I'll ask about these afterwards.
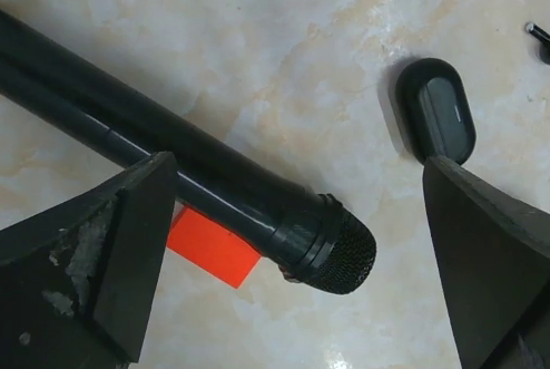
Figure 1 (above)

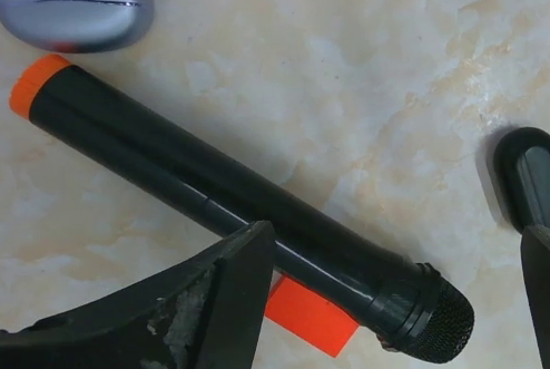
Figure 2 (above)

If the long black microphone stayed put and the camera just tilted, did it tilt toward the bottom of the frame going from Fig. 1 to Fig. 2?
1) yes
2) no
2

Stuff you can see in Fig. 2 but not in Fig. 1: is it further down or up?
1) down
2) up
2

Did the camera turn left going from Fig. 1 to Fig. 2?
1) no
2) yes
2

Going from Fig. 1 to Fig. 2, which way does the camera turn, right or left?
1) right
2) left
2

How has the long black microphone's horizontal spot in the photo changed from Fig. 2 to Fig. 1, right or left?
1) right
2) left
2

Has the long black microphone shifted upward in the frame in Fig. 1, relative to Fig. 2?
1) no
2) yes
2

